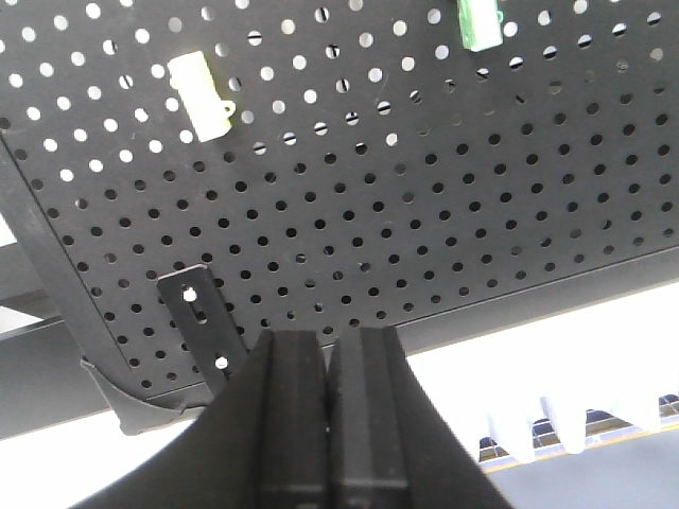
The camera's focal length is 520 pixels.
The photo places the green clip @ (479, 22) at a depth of 22 centimetres.
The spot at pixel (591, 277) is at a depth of 29 centimetres.
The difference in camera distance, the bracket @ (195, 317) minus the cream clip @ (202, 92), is 6 centimetres.
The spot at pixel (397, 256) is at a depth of 29 centimetres.
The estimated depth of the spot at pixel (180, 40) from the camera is 24 centimetres.
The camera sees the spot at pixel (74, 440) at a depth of 35 centimetres.
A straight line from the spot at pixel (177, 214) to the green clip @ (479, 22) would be 17 centimetres long.
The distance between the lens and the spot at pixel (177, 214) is 27 centimetres.
